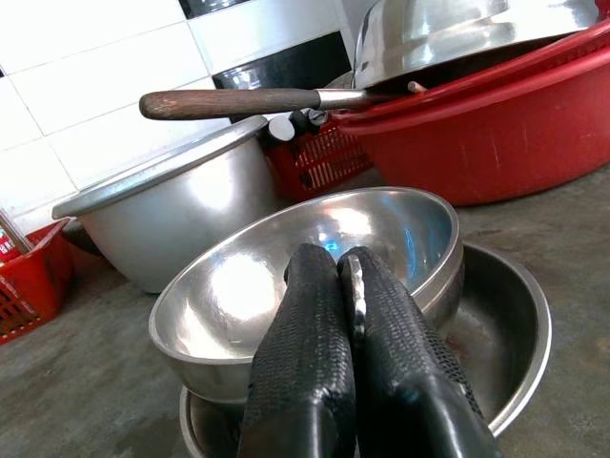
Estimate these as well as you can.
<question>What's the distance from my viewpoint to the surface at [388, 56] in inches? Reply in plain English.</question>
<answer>About 12.1 inches from the camera.</answer>
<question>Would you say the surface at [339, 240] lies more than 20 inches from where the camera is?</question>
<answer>no</answer>
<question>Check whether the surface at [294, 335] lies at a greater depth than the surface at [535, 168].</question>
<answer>no</answer>
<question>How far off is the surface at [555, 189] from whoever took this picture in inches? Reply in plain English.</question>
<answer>Around 11.5 inches.</answer>
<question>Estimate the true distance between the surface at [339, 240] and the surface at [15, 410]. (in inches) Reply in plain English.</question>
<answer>My estimate is 10.5 inches.</answer>
